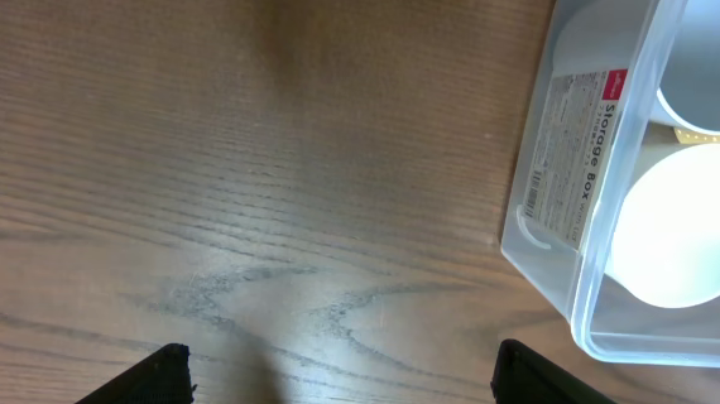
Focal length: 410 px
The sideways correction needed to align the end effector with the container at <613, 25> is 12.3 cm to the right.
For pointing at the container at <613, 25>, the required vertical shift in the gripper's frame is up.
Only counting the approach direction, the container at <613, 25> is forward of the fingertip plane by 12.7 cm.
